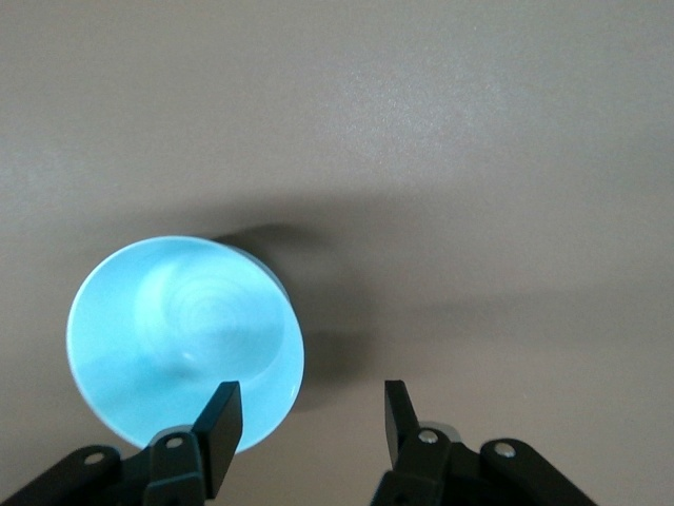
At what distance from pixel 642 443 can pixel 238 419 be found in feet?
0.856

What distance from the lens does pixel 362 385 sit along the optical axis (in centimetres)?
25.6

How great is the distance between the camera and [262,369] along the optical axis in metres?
0.251

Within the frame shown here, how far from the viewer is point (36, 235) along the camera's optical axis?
24.4cm

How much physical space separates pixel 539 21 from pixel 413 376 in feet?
0.690

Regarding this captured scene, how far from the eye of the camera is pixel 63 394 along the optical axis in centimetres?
26.6

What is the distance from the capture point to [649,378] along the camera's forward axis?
0.815 ft

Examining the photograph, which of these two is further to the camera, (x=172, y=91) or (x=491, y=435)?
(x=491, y=435)

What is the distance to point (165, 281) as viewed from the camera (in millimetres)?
236

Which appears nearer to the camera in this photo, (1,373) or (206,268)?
(206,268)

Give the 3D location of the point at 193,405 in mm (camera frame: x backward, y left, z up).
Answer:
(-245, 88, -91)

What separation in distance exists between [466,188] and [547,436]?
169mm

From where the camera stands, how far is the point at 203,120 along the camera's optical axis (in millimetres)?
226

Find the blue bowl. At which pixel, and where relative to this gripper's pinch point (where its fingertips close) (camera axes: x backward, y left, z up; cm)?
(180, 349), offset (-8.7, 8.7, 0.1)

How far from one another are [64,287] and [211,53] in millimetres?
167

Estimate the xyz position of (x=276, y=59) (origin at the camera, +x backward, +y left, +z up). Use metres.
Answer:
(-0.218, 0.034, 0.105)

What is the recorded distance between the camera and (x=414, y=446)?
0.111 meters

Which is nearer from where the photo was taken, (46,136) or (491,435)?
(46,136)
